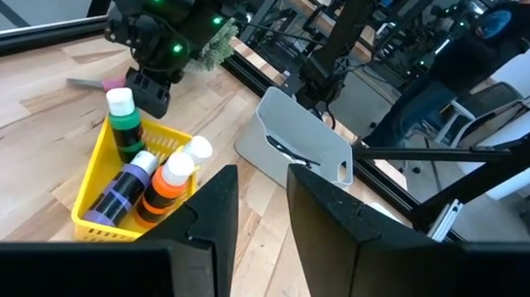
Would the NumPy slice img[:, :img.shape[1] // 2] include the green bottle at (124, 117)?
Yes.
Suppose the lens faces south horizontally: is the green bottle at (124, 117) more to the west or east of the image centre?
East.
